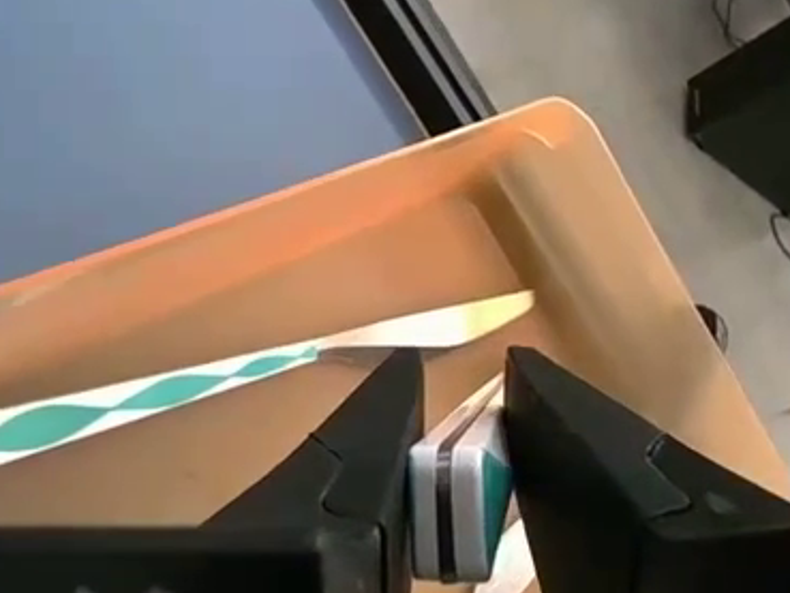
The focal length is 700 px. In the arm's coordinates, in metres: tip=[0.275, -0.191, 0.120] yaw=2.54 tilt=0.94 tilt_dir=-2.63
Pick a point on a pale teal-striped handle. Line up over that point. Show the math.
Pale teal-striped handle: pixel (448, 506)
Going straight down, the gripper lands at: (223, 489)
Offset right in the picture ≈ -0.018 m (measured in the arm's xy plane; from this camera angle, the point appears right of the landing spot)
Offset up in the picture ≈ -0.022 m
Picture right, in the arm's axes = (cos(yaw), sin(yaw)) = (cos(2.54), sin(2.54)) = (-0.824, 0.566)
Picture up, in the arm's axes = (-sin(yaw), cos(yaw)) = (-0.566, -0.824)
Move = offset right * picture right + offset up * picture up = -0.018 * (-0.824, 0.566) + (-0.022) * (-0.566, -0.824) = (0.027, 0.008) m
Goal = tip + move = (0.275, -0.191) + (0.027, 0.008) = (0.302, -0.183) m
Length of the move = sqrt(0.027^2 + 0.008^2) = 0.028 m
Lined up before the move (within 0.02 m)? 0.028 >= 0.02, so no
